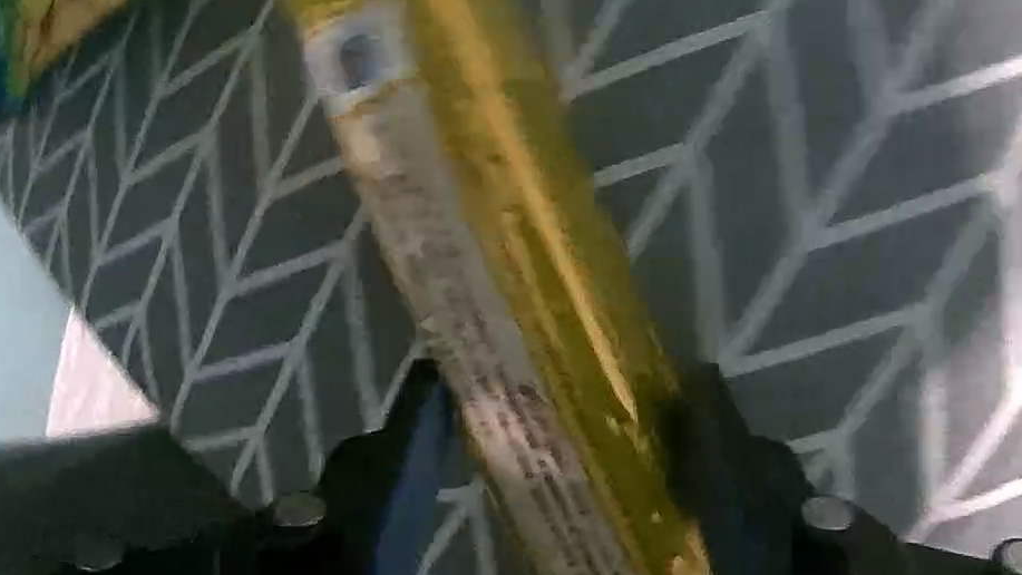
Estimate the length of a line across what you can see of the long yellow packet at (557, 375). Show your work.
Real size ≈ 3.4 cm
Opposite edges: (462, 416), (653, 334)
Size in pixels = √((653 - 462)² + (416 - 334)²) = 208 px
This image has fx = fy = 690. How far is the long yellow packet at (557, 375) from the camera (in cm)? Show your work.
Depth = focal length × real size / size in pixels = 690 × 3.4 / 208 = 11.3 cm
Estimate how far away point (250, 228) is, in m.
0.139
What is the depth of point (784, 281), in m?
0.107
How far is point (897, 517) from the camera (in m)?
0.100
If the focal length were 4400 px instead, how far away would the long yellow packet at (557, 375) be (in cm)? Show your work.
Depth = focal length × real size / size in pixels = 4400 × 3.4 / 208 = 71.9 cm
